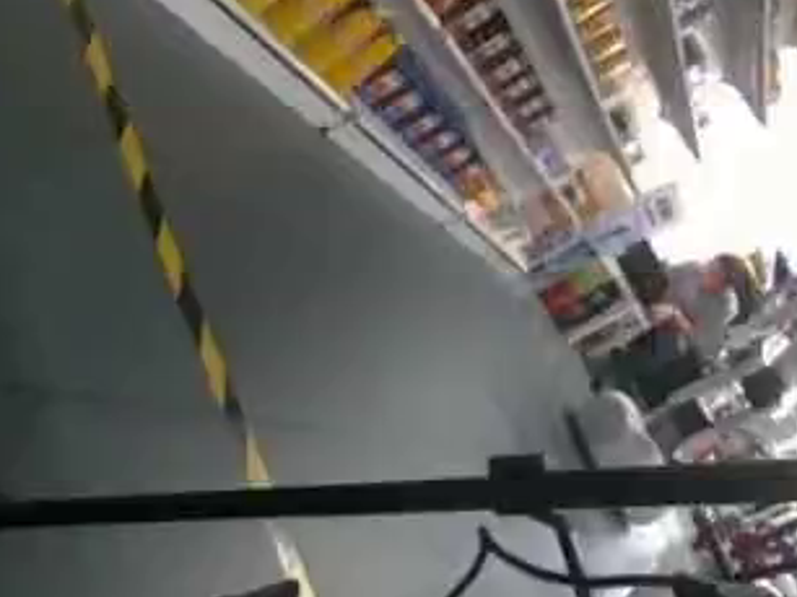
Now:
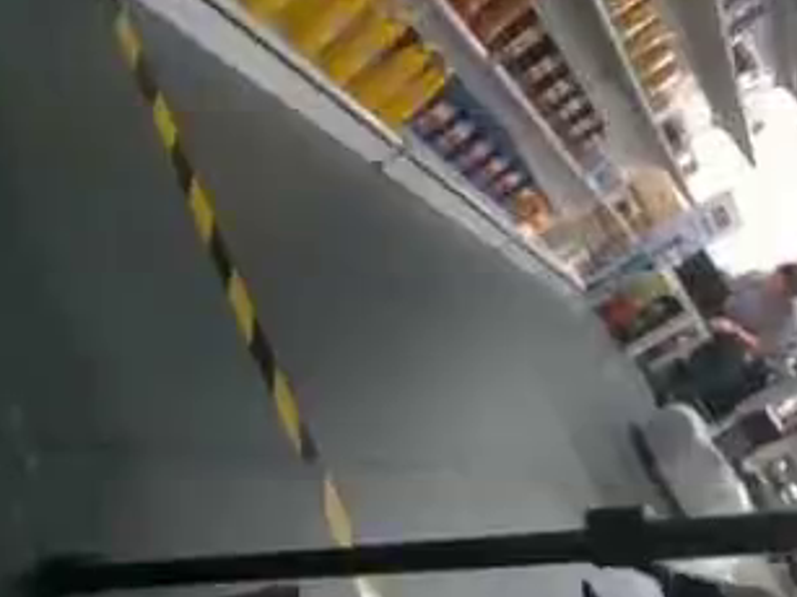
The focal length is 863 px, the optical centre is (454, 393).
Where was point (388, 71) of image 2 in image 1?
[336, 34]
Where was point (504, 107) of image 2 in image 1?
[455, 82]
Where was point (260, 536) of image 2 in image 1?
[176, 488]
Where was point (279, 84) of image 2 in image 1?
[223, 37]
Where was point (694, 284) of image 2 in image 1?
[634, 273]
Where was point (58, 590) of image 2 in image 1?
out of view
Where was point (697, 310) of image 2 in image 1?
[636, 299]
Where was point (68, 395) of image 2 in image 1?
out of view
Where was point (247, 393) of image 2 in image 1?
[172, 346]
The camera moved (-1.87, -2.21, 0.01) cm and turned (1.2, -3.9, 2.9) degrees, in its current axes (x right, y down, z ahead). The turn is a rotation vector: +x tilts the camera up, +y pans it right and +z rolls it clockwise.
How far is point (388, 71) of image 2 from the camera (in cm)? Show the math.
Same point in image 1: (336, 34)
Lens distortion: small
Corrected for the turn = (336, 34) rotated by (-1.2, 3.9, -2.9) degrees = (379, 62)
Disparity in x = 379 − 388 = -9 px, too small to triangulate
Estimated depth ≈ 200.7 cm
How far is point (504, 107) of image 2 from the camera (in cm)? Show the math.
Same point in image 1: (455, 82)
Lens distortion: small
Corrected for the turn = (455, 82) rotated by (-1.2, 3.9, -2.9) degrees = (498, 101)
Disparity in x = 498 − 504 = -6 px, too small to triangulate
Estimated depth ≈ 242.5 cm
